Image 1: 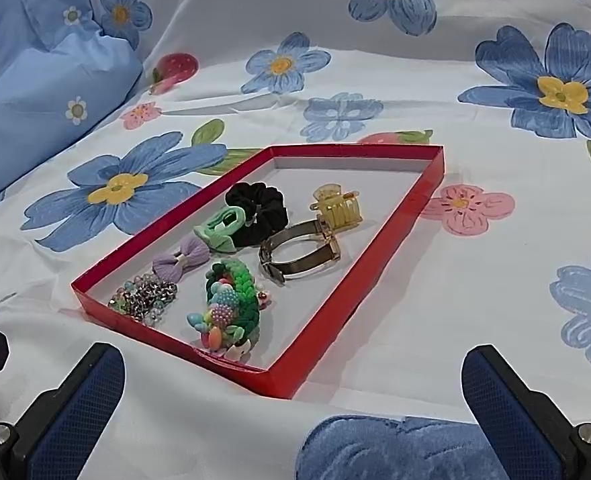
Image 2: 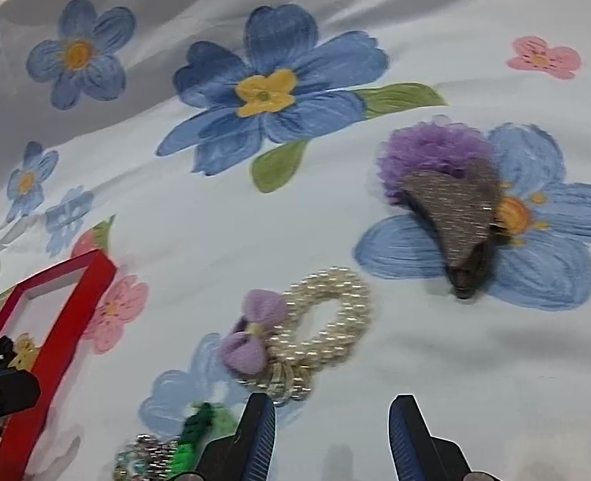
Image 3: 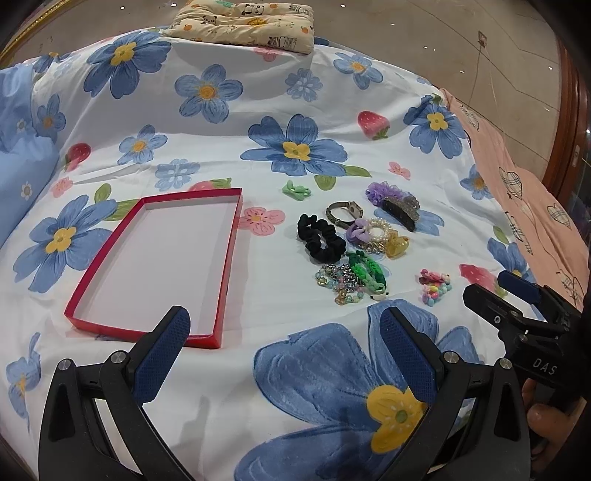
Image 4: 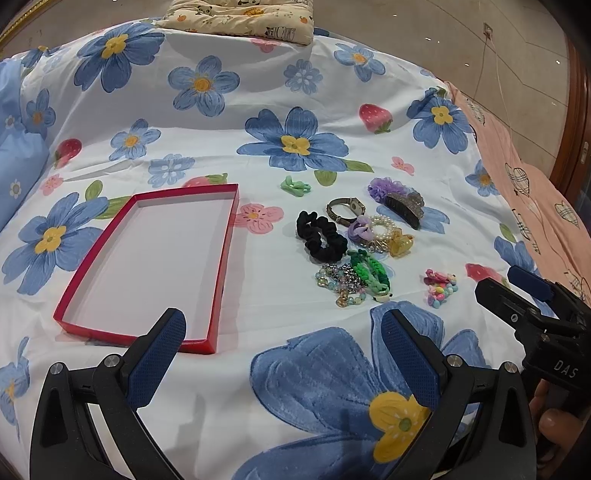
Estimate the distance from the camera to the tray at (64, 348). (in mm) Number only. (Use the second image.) 308
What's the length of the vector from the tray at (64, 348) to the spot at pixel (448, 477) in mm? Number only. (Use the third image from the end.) 333
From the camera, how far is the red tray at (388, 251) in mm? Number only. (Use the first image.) 283
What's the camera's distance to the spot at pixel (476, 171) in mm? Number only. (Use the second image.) 218
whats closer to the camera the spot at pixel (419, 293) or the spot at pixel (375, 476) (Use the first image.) spot at pixel (375, 476)
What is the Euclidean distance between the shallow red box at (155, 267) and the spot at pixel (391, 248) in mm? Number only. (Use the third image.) 351
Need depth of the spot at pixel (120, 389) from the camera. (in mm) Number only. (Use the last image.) 45
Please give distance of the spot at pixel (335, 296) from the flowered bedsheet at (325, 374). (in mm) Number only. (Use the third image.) 106
